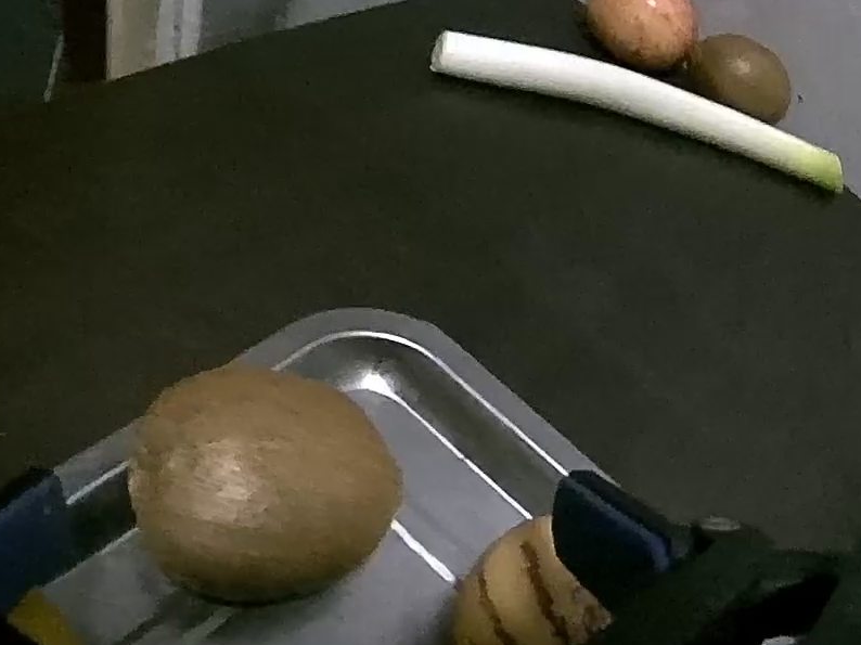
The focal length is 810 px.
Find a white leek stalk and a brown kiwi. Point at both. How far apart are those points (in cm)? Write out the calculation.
White leek stalk: pixel (629, 102), depth: about 37.8 cm
Brown kiwi: pixel (266, 487), depth: about 17.2 cm
Offset across the image: about 21.7 cm
Depth offset = 37.8 - 17.2 = 20.6 cm
Total distance = sqrt(offset across the image^2 + depth offset^2) = sqrt(21.7^2 + 20.6^2) = 29.9 cm
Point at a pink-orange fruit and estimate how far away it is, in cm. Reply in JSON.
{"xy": [642, 15], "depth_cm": 41.0}
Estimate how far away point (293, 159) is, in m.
0.32
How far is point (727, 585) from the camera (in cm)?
7.7
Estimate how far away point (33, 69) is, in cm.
105.6
